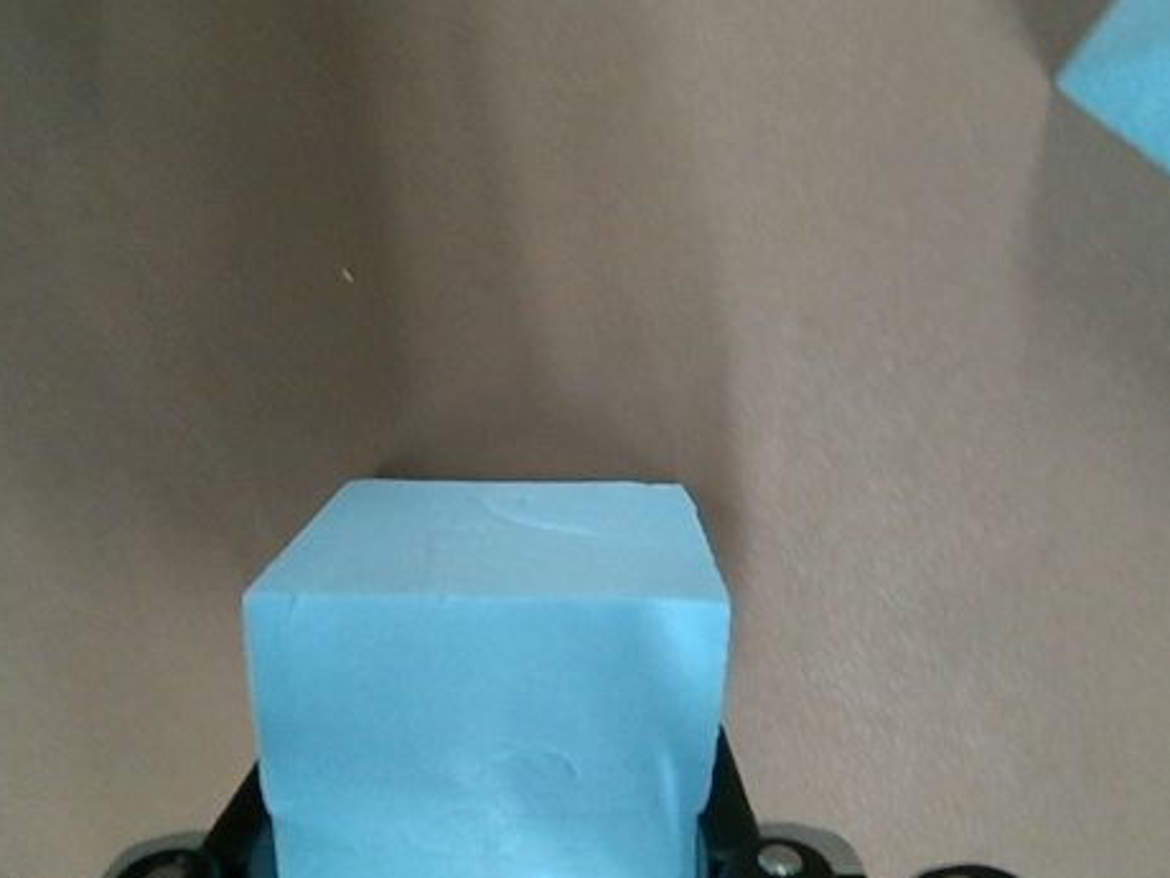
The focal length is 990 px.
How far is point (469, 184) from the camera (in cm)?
17.0
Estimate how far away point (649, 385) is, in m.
0.175
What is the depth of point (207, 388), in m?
0.179
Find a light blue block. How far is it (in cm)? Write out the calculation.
Pixel: (487, 662)
Edge pixels: (261, 747), (714, 751)
Size in the image = sqrt((714 - 261)^2 + (751 - 747)^2) = 453 px
True size: about 5.5 cm
Depth = focal length * true size / size in the image = 990 * 5.5 / 453 = 12.0 cm
